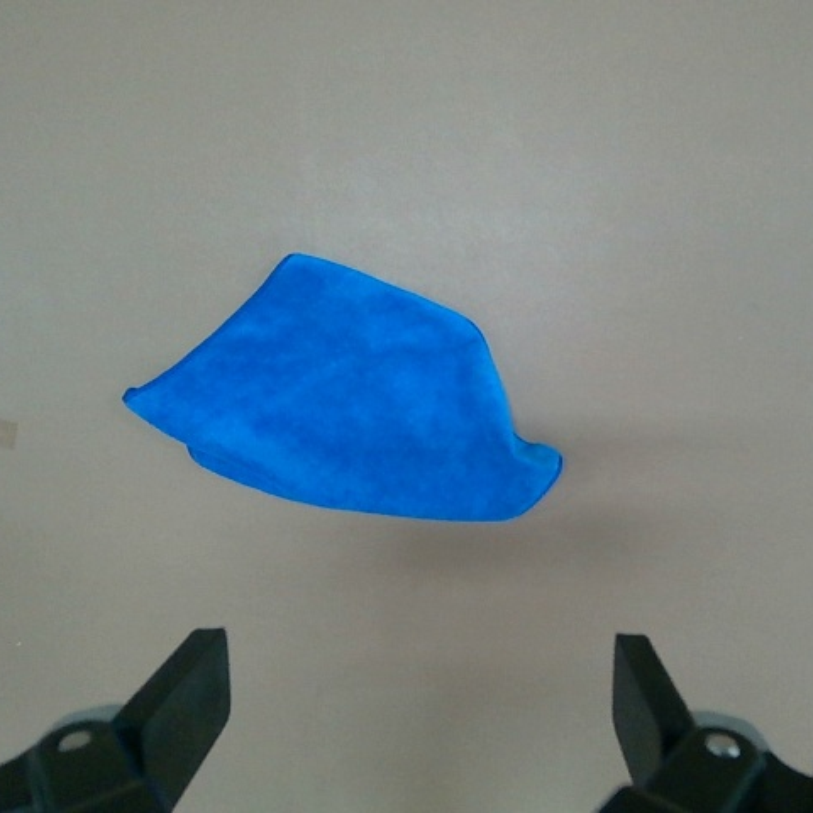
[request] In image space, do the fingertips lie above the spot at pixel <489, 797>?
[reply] yes
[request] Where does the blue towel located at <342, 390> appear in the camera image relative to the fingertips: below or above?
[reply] above
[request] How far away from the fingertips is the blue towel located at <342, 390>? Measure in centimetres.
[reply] 41.3
